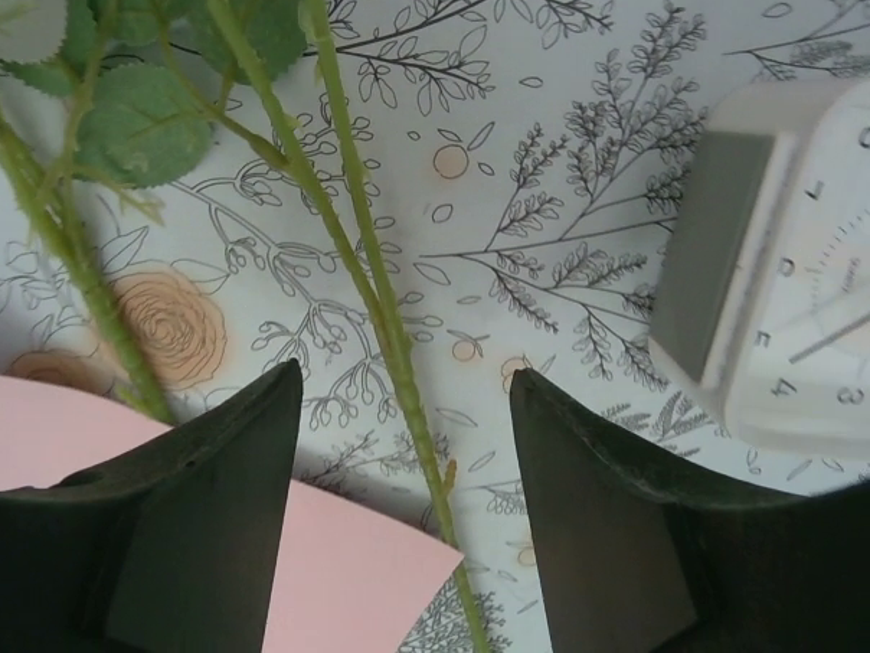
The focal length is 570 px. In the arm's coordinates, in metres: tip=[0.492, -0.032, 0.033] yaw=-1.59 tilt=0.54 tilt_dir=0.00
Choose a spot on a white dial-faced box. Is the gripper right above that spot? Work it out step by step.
White dial-faced box: pixel (784, 278)
Where the gripper would land: (406, 352)
Offset right in the image ≈ 0.089 m
Offset up in the image ≈ 0.030 m
Image right, in the arm's axes = (cos(yaw), sin(yaw)) = (cos(-1.59), sin(-1.59)) = (-0.019, -1.000)
Image up, in the arm's axes = (-sin(yaw), cos(yaw)) = (1.000, -0.019)
Move = offset right * image right + offset up * image up = 0.089 * (-0.019, -1.000) + 0.030 * (1.000, -0.019) = (0.028, -0.090) m
Goal = tip + move = (0.492, -0.032) + (0.028, -0.090) = (0.520, -0.122) m
Distance to move = sqrt(0.028^2 + (-0.090)^2) = 0.094 m
Lined up (within 0.02 m)? 0.094 >= 0.02, so no
